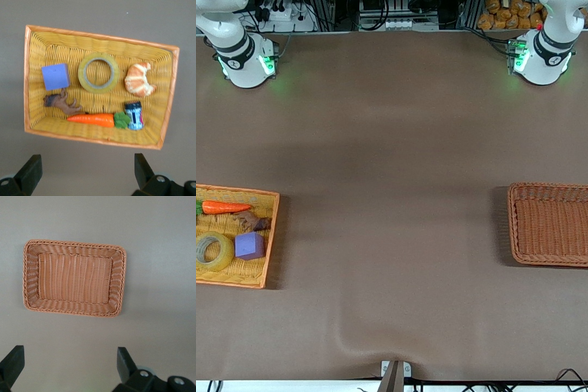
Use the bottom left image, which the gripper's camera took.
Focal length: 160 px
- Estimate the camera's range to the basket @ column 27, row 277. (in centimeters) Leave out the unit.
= 54.9
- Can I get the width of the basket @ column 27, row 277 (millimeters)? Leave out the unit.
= 244
